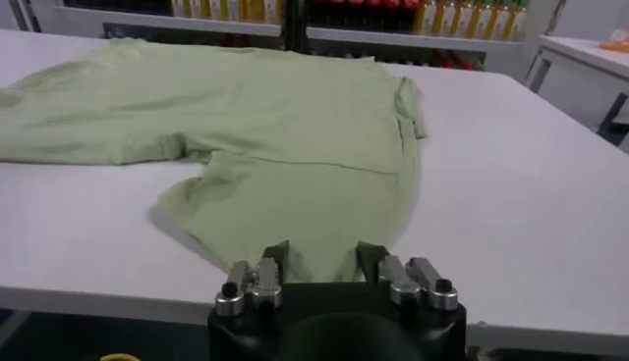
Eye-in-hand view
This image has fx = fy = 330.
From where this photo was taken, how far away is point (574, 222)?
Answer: 32.6 cm
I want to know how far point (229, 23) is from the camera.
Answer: 134.2 cm
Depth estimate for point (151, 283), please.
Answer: 23.5 cm
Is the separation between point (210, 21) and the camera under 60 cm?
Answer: no
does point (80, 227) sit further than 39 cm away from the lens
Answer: no
